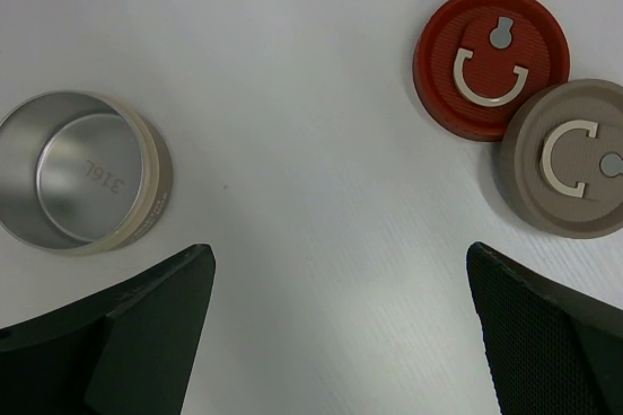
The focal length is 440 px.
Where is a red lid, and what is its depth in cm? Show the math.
Location: (492, 61)
Edge pixels: (428, 112), (543, 7)
Size in the image = √((543 - 428)² + (112 - 7)²) = 156 px
Physical size ≈ 11.7 cm
Distance = focal length × physical size / size in the image = 440 × 11.7 / 156 = 33.0 cm
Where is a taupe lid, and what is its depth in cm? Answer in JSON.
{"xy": [581, 156], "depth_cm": 31.4}
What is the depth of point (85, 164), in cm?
33.9
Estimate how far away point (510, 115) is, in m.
0.331
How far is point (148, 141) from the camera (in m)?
0.304
